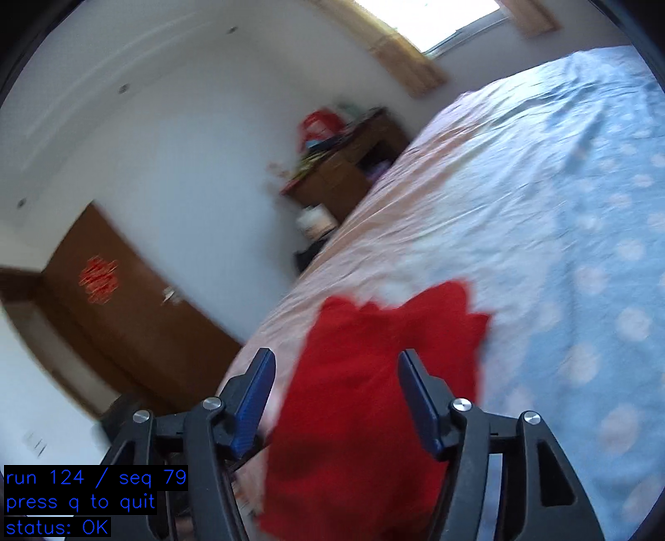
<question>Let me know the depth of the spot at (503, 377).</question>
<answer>around 0.4 ft</answer>
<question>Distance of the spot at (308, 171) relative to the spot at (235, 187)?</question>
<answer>around 2.3 ft</answer>
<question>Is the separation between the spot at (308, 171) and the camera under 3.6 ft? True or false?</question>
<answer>false</answer>
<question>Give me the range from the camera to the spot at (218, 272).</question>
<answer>around 6.0 ft</answer>
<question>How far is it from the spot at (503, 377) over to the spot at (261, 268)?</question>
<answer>around 6.6 ft</answer>
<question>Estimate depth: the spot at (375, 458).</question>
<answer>around 0.5 ft</answer>
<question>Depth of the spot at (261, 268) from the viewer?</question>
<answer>around 6.6 ft</answer>
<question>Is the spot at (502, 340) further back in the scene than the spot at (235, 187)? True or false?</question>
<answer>false</answer>
